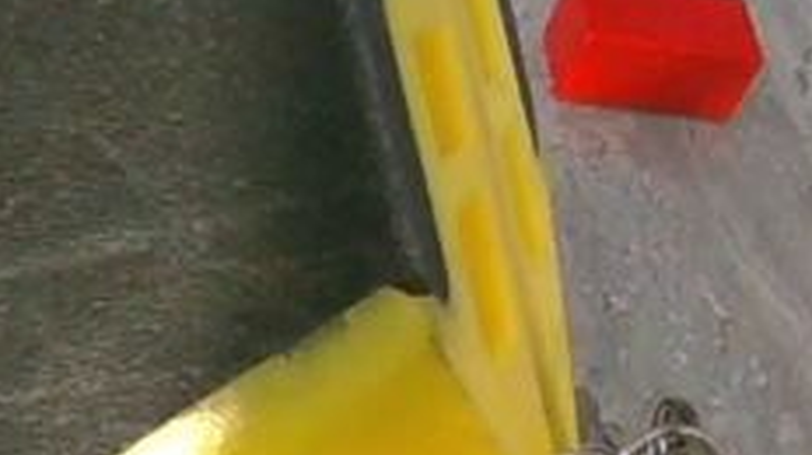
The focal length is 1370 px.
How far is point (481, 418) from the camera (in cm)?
7.5
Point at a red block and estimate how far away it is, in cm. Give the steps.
Position in the image: (631, 43)
Edge pixels: (548, 29), (759, 64)
Span in the image = √((759 − 548)² + (64 − 29)²) = 214 px
True span ≈ 6.5 cm
Distance from the camera = focal length × true span / span in the image = 1370 × 6.5 / 214 = 41.6 cm
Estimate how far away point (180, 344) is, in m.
0.071
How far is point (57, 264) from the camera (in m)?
0.071
